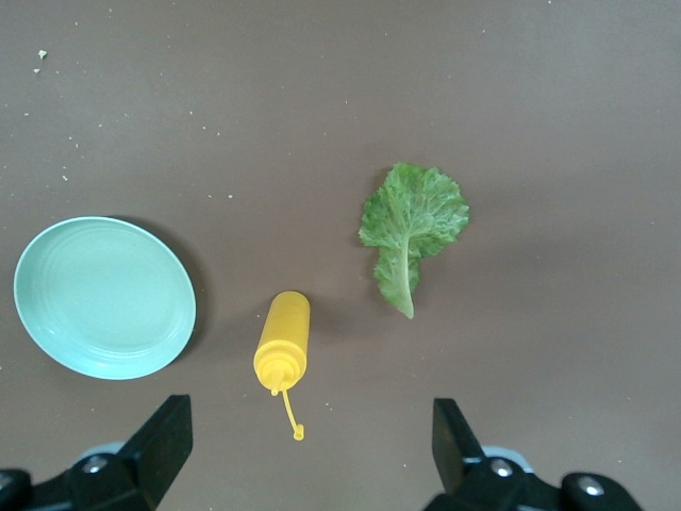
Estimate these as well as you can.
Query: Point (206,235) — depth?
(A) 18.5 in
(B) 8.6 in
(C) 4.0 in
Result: (A)
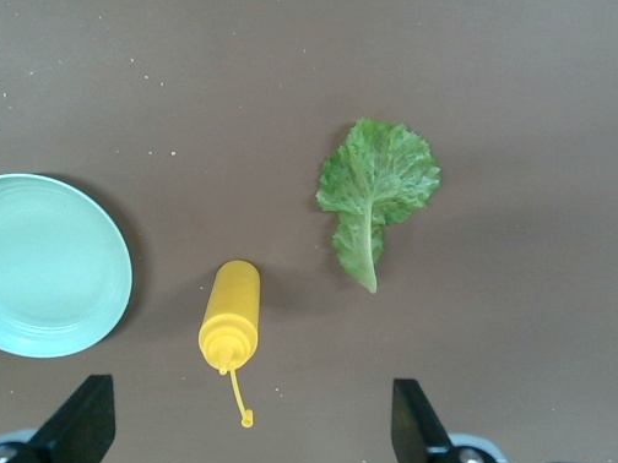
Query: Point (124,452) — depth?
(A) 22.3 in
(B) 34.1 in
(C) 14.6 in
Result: (A)
